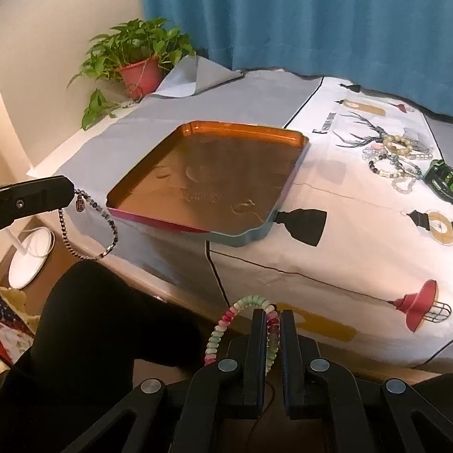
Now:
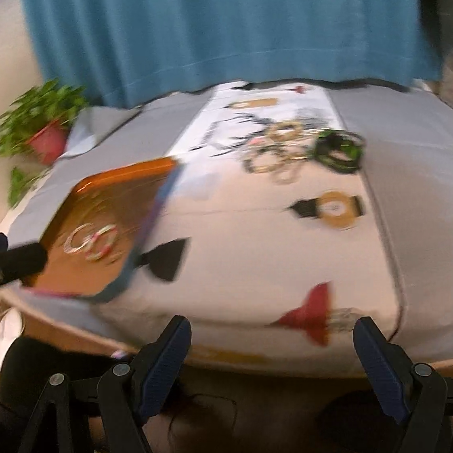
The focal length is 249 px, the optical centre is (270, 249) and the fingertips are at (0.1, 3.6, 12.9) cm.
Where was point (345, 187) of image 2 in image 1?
[445, 212]
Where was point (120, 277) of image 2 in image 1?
[262, 227]
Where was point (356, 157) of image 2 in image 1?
out of view
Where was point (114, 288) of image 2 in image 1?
[252, 236]
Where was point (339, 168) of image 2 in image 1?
[443, 194]
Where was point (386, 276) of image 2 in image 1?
out of view
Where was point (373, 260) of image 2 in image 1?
out of view
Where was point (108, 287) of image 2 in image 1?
[249, 233]
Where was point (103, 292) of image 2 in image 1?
[242, 236]
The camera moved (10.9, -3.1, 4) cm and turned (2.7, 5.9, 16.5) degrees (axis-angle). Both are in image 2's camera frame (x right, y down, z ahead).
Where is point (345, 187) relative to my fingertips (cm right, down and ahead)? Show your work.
In image 1: (445, 212)
Lens distortion: too large to triangulate
Depth ≈ 27.7 cm
Right of the camera ≈ 8.8 cm
Down from the camera ≈ -7.3 cm
Offset = (right, down, depth) − fingertips = (8.8, -7.3, 27.7) − (0.1, 3.6, 12.9) = (8.7, -10.9, 14.8) cm
Would closing now pinch that exact spot? no
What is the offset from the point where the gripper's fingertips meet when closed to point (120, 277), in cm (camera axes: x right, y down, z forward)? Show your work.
In image 1: (262, 227)
Lens distortion: too large to triangulate
Depth ≈ 21.1 cm
Right of the camera ≈ -14.8 cm
Down from the camera ≈ 2.7 cm
Offset = (right, down, depth) − fingertips = (-14.8, 2.7, 21.1) − (0.1, 3.6, 12.9) = (-14.9, -0.9, 8.2) cm
Would closing now pinch that exact spot? no
